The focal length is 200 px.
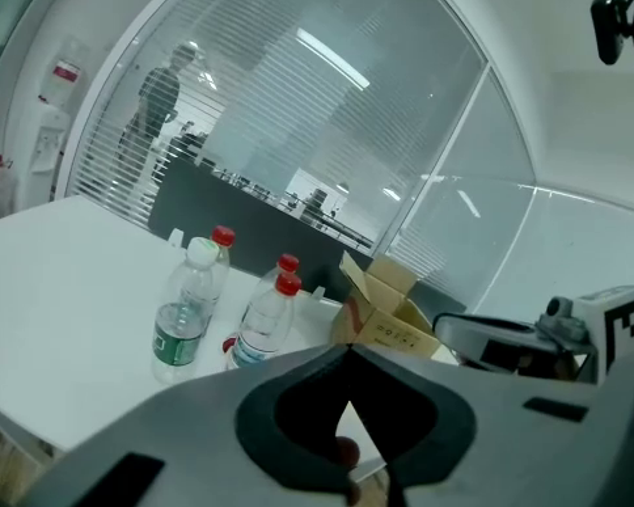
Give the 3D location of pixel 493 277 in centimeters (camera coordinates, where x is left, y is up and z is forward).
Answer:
(-154.1, -23.1, 133.2)

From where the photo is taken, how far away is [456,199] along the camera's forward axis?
0.899 metres

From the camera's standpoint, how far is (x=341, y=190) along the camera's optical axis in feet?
2.437

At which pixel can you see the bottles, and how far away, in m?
[186,309], 0.212 m

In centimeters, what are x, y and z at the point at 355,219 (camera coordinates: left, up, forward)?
(-16.1, 14.3, 80.6)

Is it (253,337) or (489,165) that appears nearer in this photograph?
(253,337)

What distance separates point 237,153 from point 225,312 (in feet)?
1.615

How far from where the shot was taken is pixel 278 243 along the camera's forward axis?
67.5 cm

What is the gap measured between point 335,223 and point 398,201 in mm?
312

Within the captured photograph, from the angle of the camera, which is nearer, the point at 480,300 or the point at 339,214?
the point at 339,214

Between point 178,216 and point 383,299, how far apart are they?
0.715 meters

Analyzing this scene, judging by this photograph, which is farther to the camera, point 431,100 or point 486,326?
point 431,100

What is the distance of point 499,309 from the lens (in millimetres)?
1215

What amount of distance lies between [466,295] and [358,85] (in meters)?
1.585

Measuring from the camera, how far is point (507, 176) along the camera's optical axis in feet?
3.151

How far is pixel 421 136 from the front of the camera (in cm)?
71.9

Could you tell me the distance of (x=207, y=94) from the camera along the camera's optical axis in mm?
496

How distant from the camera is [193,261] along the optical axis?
0.661 feet
